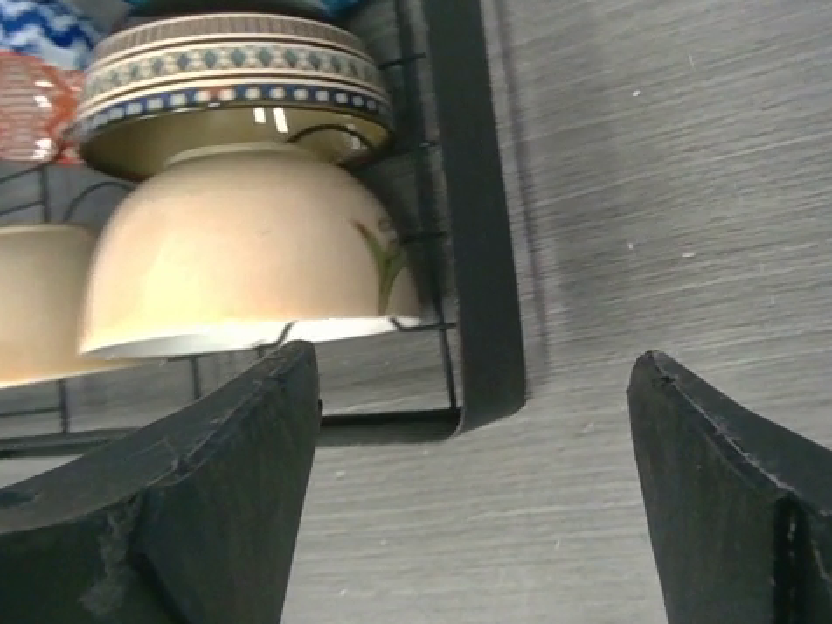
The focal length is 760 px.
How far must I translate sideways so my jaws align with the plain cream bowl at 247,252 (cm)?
6.7 to the left

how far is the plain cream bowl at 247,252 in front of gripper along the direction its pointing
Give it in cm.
6.5

